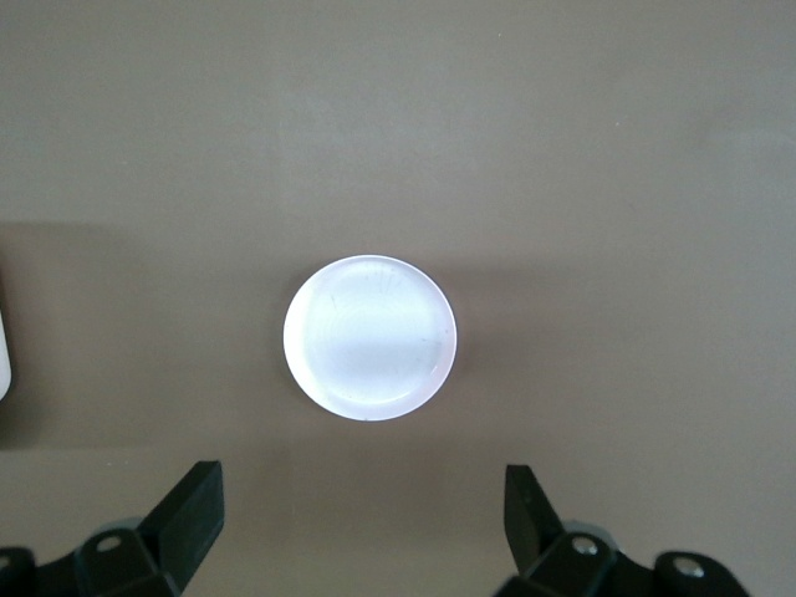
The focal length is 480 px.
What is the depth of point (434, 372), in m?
0.53
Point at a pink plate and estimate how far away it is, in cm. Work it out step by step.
Pixel: (370, 338)
Edge pixels: (282, 338), (457, 338)
Apparent span = 457 − 282 = 175 px
Physical span ≈ 18.6 cm
Depth = focal length × physical span ÷ apparent span = 480 × 18.6 ÷ 175 = 51.0 cm
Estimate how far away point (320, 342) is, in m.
0.53
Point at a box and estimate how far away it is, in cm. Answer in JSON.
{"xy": [4, 350], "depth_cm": 50.9}
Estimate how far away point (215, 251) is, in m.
0.51
